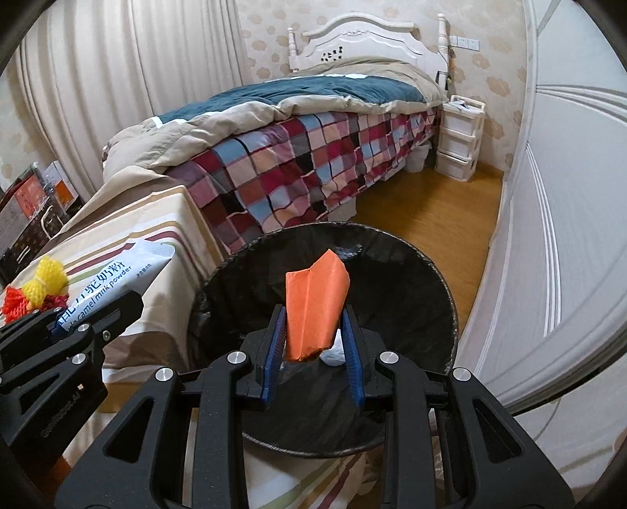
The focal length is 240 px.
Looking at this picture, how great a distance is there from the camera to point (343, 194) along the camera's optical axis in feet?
2.817

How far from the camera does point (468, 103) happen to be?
47.60 inches

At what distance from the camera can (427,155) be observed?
1.420 meters

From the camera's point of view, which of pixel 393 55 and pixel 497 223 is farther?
pixel 393 55

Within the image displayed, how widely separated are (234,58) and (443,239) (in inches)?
93.76

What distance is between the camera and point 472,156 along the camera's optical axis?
129.9 cm

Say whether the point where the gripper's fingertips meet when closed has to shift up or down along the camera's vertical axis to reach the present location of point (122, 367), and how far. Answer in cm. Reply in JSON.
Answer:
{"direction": "down", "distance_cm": 4.3}

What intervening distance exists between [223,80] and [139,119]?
884 mm

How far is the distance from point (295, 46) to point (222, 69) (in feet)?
2.590

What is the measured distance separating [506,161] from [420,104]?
3.177 feet

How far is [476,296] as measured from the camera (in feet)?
2.550

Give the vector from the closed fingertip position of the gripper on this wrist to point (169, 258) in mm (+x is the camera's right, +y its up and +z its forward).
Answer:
(-94, 33, 7)

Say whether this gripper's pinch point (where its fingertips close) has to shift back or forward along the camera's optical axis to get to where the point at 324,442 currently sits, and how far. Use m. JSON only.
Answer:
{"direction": "forward", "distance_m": 0.022}

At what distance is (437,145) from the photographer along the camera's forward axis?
1.400 metres

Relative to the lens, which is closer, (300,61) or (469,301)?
(469,301)

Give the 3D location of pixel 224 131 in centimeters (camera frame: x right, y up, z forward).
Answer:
(-20.0, 26.9, 46.3)

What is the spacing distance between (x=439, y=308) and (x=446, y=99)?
66.12 inches

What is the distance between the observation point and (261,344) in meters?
0.086

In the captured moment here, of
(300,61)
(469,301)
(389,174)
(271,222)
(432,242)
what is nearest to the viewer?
(271,222)

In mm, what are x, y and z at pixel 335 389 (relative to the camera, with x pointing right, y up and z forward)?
(26, -170, 266)

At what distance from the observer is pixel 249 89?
4.328ft

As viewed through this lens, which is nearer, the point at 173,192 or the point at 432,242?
the point at 173,192

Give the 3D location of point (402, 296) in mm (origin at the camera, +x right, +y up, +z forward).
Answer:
(106, -53, 273)

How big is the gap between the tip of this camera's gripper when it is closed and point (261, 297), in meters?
0.200

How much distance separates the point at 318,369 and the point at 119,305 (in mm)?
258

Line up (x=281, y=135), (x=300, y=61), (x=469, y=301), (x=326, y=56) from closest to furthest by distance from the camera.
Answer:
(x=281, y=135)
(x=469, y=301)
(x=326, y=56)
(x=300, y=61)

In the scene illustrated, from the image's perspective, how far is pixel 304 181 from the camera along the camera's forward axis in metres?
0.686
